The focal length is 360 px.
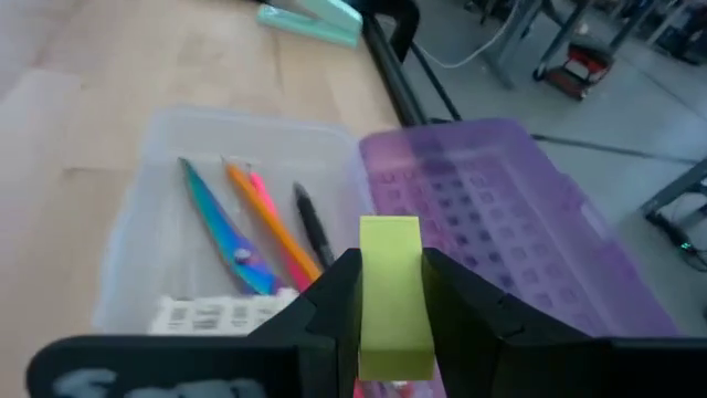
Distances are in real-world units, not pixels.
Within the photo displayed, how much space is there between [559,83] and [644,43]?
3382 millimetres

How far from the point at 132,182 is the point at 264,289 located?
112 millimetres

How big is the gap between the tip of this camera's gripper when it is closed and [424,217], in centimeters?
15.1

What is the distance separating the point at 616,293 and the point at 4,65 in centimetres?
42.9

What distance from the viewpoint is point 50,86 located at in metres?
0.249

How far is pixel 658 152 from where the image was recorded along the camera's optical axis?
8.663 ft

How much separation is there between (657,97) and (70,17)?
185.19 inches

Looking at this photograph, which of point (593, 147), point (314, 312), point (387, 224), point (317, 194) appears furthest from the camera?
point (593, 147)

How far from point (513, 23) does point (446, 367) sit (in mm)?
3136

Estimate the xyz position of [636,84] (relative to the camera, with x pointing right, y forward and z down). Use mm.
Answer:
(2927, 3671, -1207)

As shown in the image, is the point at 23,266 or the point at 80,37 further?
the point at 80,37

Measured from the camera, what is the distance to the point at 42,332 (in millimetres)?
155

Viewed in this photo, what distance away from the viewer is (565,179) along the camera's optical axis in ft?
0.797

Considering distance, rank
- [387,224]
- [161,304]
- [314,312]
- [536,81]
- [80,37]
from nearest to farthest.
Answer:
[314,312], [387,224], [161,304], [80,37], [536,81]

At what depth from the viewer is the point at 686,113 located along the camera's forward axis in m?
3.499

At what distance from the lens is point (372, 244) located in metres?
0.109

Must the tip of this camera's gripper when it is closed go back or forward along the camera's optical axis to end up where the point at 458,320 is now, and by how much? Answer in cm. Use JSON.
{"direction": "back", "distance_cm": 3.4}

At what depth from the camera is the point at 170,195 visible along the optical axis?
0.217m

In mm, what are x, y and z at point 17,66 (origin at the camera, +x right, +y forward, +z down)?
(-241, 253, -95)

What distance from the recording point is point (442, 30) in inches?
118.36

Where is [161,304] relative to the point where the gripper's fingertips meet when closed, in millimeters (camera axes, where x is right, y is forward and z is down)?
(-100, 56, 30)

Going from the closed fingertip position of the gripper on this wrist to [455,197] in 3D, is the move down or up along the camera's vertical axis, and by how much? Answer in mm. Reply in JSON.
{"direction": "up", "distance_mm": 21}

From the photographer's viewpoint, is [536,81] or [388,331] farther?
[536,81]

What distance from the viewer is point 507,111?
92.42 inches

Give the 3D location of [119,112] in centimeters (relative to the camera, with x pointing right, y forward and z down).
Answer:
(-16.9, 25.4, -6.4)

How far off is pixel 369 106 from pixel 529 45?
11.963ft

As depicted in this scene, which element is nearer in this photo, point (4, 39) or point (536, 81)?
point (4, 39)
